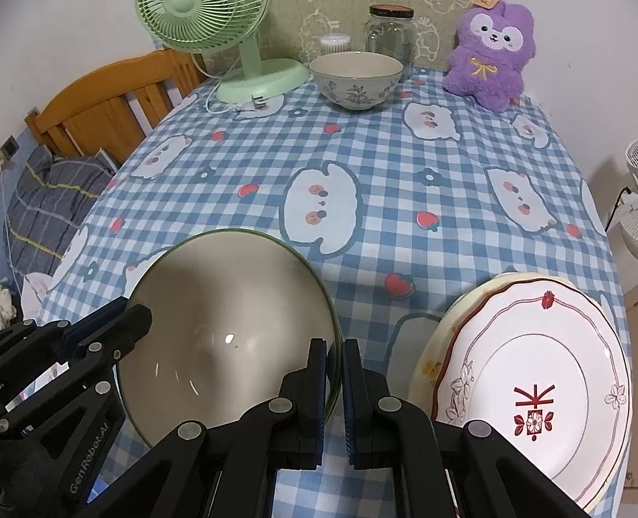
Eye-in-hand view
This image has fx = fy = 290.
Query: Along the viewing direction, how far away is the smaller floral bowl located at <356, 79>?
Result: roughly 0.293 meters
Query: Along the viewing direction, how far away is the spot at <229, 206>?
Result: roughly 0.289 meters
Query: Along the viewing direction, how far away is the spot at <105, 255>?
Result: roughly 0.278 meters
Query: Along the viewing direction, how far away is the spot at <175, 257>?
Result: roughly 0.153 meters
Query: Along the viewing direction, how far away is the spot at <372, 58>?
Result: roughly 0.353 meters
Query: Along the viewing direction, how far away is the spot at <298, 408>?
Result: roughly 0.076 meters
